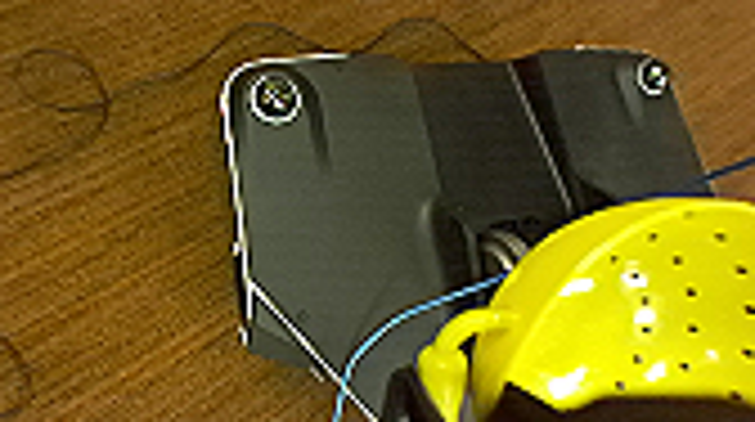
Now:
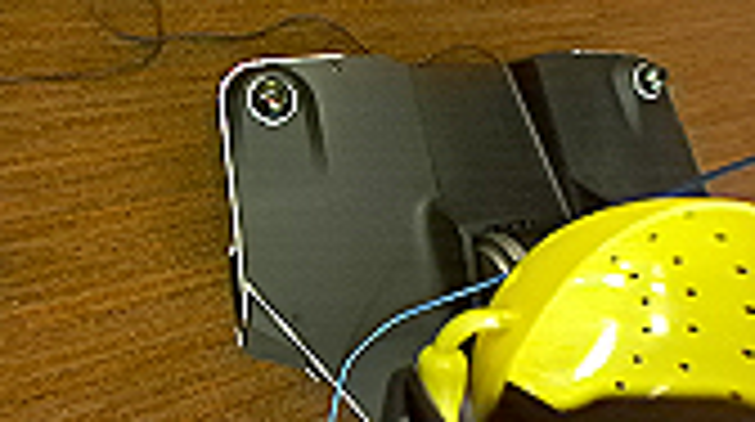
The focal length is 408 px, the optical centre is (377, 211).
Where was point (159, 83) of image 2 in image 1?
[120, 145]
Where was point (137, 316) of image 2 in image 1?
[180, 376]
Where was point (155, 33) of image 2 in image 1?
[98, 95]
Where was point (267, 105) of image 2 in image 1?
moved
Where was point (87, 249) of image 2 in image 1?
[110, 329]
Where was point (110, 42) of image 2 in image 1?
[56, 120]
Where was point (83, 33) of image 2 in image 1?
[26, 118]
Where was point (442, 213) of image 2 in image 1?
[446, 211]
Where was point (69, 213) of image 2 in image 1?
[80, 301]
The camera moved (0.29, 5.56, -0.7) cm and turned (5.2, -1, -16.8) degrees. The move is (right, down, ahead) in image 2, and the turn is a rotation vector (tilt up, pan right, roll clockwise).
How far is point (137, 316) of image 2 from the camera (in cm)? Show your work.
Same point in image 1: (180, 376)
Lens distortion: small
With the camera's turn undone = (180, 376) rotated by (-5.2, 1, 16.8) degrees = (136, 353)
Disparity in y = 353 − 316 = 37 px
Pixels from centre = 353 − 211 = 142 px
Depth = (focal length × move down − pixels from centre × move ahead) ÷ disparity = (408 × 5.56 − 142 × (-0.7)) ÷ 37 = (2268.48 − (-99.4)) ÷ 37 = 2367.88 ÷ 37 = 64.0 cm
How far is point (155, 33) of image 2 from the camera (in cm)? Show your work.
Same point in image 1: (98, 95)
Lens distortion: small
With the camera's turn undone = (98, 95) rotated by (-5.2, 1, 16.8) degrees = (154, 64)
Disparity in y = 64 − 33 = 31 px
Pixels from centre = 64 − 211 = -147 px
Depth = (focal length × move down − pixels from centre × move ahead) ÷ disparity = (408 × 5.56 − (-147) × (-0.7)) ÷ 31 = (2268.48 − 102.9) ÷ 31 = 2165.58 ÷ 31 = 69.9 cm
